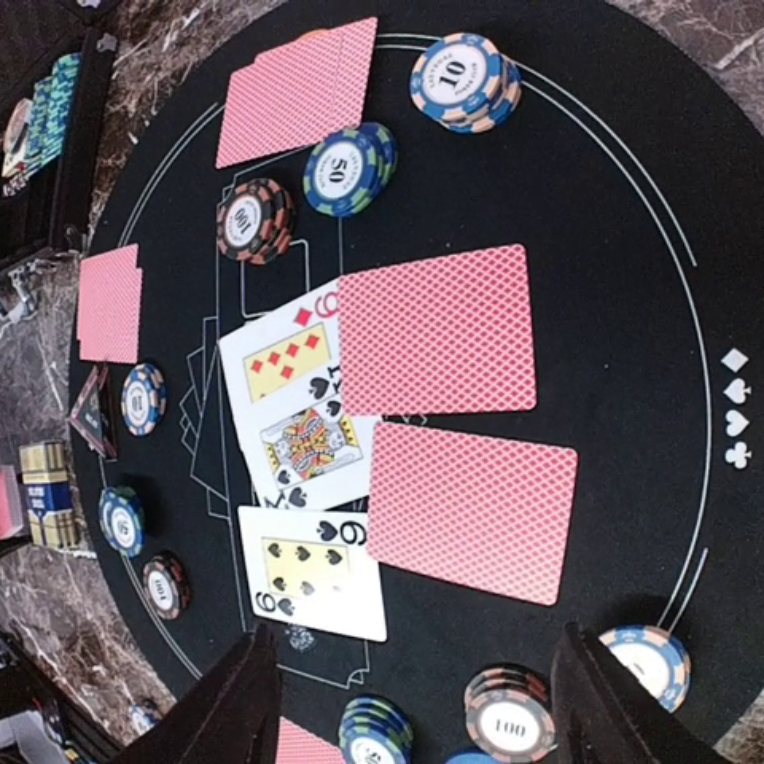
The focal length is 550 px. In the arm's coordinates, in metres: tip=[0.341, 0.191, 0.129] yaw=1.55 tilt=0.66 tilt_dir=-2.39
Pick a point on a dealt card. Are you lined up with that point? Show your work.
Dealt card: pixel (311, 569)
Spot straight below the gripper: (564, 523)
Gap right in the picture ≈ -0.123 m
Gap up in the picture ≈ -0.038 m
Picture right, in the arm's axes = (cos(yaw), sin(yaw)) = (cos(1.55), sin(1.55)) = (0.021, 1.000)
Picture up, in the arm's axes = (-sin(yaw), cos(yaw)) = (-1.000, 0.021)
Move = gap right × picture right + gap up × picture up = -0.123 × (0.021, 1.000) + (-0.038) × (-1.000, 0.021) = (0.035, -0.124) m
Goal = tip + move = (0.341, 0.191) + (0.035, -0.124) = (0.376, 0.067) m
Length of the move = √(0.035² + (-0.124)²) = 0.129 m
Lined up (within 0.02 m)? 0.129 ≥ 0.02, so no
